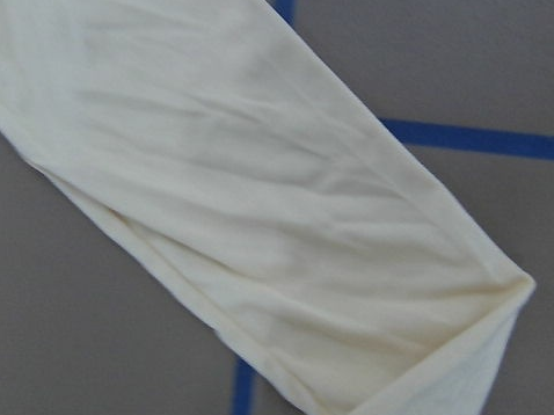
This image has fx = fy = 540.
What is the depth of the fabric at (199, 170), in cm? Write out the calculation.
Physical span ≈ 13.0 cm
Endpoints: (125, 248), (312, 53)
Span in the image = sqrt((312 - 125)^2 + (248 - 53)^2) = 270 px
Depth = focal length * physical span / span in the image = 540 * 13.0 / 270 = 26.0 cm
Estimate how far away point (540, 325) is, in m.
0.230
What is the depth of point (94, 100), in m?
0.264
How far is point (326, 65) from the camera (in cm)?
24.2
